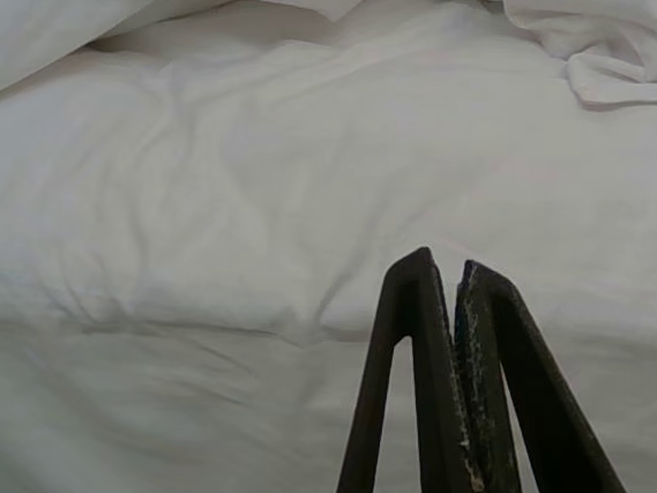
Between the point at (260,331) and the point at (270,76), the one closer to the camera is the point at (260,331).
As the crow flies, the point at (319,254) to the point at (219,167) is 64 millimeters.
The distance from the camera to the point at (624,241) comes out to 293 millimeters.
